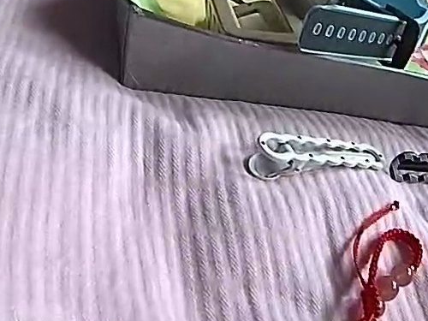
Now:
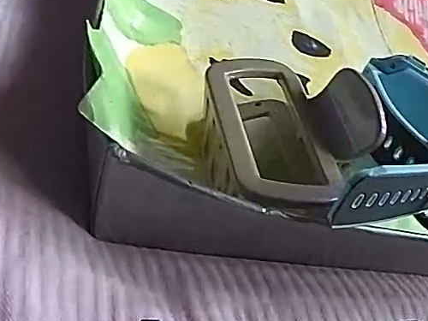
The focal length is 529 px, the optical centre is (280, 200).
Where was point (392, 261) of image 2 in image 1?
[361, 104]
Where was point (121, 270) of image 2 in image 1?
[141, 98]
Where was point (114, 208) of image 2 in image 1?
[136, 60]
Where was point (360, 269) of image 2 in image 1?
[332, 107]
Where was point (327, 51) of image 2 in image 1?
out of view
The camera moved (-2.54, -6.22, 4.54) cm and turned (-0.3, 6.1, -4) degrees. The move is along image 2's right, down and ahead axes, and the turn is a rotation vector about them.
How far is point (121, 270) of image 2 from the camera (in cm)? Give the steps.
Same point in image 1: (141, 98)
Lens distortion: too large to triangulate
Depth: about 13.6 cm
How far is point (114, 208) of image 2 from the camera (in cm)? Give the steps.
Same point in image 1: (136, 60)
Lens distortion: too large to triangulate
Depth: about 13.6 cm
